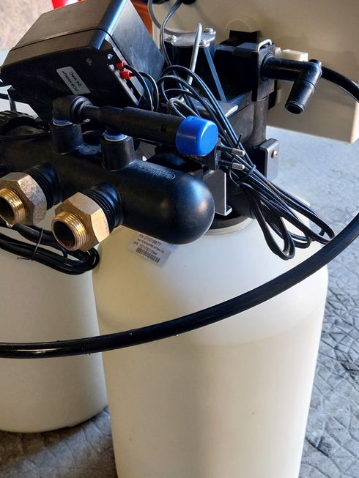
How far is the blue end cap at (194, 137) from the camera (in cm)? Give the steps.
Opposite edges: (175, 137), (218, 137)
True span: about 2.9 cm
Span in the image = 218 - 175 = 43 px
Focal length: about 550 px
Depth = focal length * true span / span in the image = 550 * 2.9 / 43 = 37.1 cm
